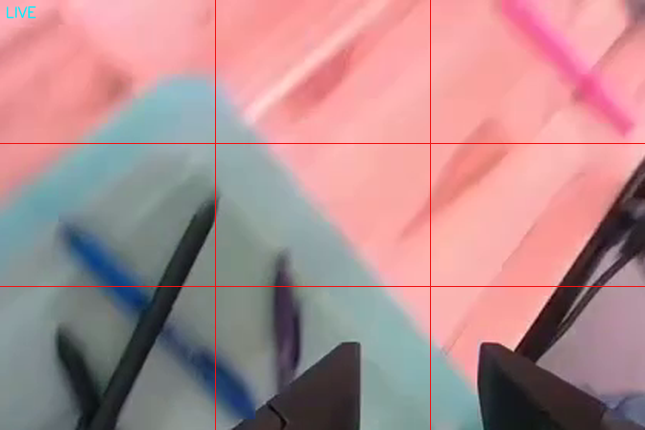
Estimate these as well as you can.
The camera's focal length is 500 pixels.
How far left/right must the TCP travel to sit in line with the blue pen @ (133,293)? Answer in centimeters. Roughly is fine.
left 13
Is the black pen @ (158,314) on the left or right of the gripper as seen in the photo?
left
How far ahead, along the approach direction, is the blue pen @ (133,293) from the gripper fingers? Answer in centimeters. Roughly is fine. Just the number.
12
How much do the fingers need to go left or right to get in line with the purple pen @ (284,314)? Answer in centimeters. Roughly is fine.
left 6
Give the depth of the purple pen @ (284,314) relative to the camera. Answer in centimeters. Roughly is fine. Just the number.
27
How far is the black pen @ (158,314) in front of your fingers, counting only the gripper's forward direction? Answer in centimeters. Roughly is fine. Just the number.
12
